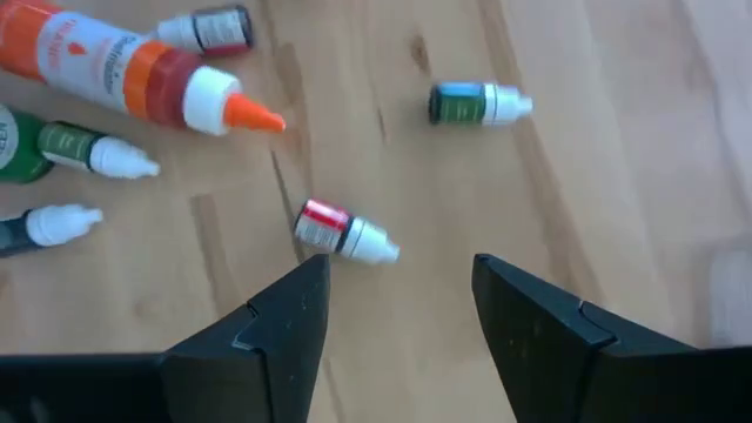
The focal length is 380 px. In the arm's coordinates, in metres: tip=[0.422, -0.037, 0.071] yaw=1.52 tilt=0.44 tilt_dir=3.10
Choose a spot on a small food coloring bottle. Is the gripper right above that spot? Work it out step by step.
Small food coloring bottle: pixel (476, 103)
Where the gripper would land: (396, 262)
Error right in the image ≈ 0.036 m
Error up in the image ≈ 0.073 m
Image right, in the arm's axes = (cos(yaw), sin(yaw)) = (cos(1.52), sin(1.52)) = (0.051, 0.999)
Image up, in the arm's axes = (-sin(yaw), cos(yaw)) = (-0.999, 0.051)
Move = error right * image right + error up * image up = 0.036 * (0.051, 0.999) + 0.073 * (-0.999, 0.051) = (-0.071, 0.040) m
Target = tip + move = (0.422, -0.037) + (-0.071, 0.040) = (0.351, 0.003) m
Distance to move = sqrt((-0.071)^2 + 0.040^2) = 0.081 m
Lined up (within 0.02 m)? 0.081 >= 0.02, so no
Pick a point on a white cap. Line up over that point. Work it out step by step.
White cap: pixel (59, 223)
Where the gripper would land: (396, 262)
Error right in the image ≈ -0.149 m
Error up in the image ≈ 0.016 m
Image right, in the arm's axes = (cos(yaw), sin(yaw)) = (cos(1.52), sin(1.52)) = (0.051, 0.999)
Image up, in the arm's axes = (-sin(yaw), cos(yaw)) = (-0.999, 0.051)
Move = error right * image right + error up * image up = -0.149 * (0.051, 0.999) + 0.016 * (-0.999, 0.051) = (-0.024, -0.148) m
Target = tip + move = (0.422, -0.037) + (-0.024, -0.148) = (0.398, -0.185) m
Distance to move = sqrt((-0.024)^2 + (-0.148)^2) = 0.150 m
Lined up before the move (within 0.02 m)? 0.150 >= 0.02, so no
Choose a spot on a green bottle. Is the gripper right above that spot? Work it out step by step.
Green bottle: pixel (25, 165)
Where the gripper would land: (396, 262)
Error right in the image ≈ -0.165 m
Error up in the image ≈ 0.043 m
Image right, in the arm's axes = (cos(yaw), sin(yaw)) = (cos(1.52), sin(1.52)) = (0.051, 0.999)
Image up, in the arm's axes = (-sin(yaw), cos(yaw)) = (-0.999, 0.051)
Move = error right * image right + error up * image up = -0.165 * (0.051, 0.999) + 0.043 * (-0.999, 0.051) = (-0.051, -0.163) m
Target = tip + move = (0.422, -0.037) + (-0.051, -0.163) = (0.371, -0.200) m
Distance to move = sqrt((-0.051)^2 + (-0.163)^2) = 0.171 m
Lined up (within 0.02 m)? 0.171 >= 0.02, so no
